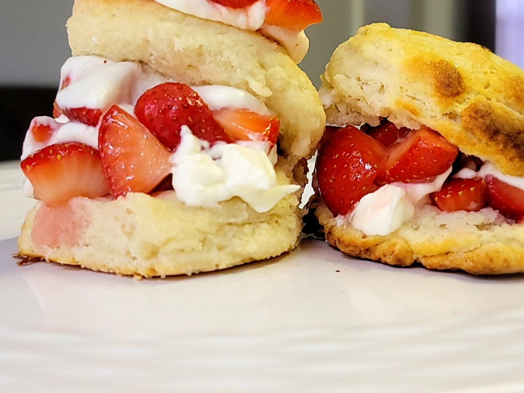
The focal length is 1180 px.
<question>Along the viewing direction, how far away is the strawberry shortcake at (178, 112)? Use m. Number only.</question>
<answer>0.276</answer>
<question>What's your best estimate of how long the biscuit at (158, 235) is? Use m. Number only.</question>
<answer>0.067</answer>
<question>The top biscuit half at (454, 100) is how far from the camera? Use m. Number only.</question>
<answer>0.283</answer>
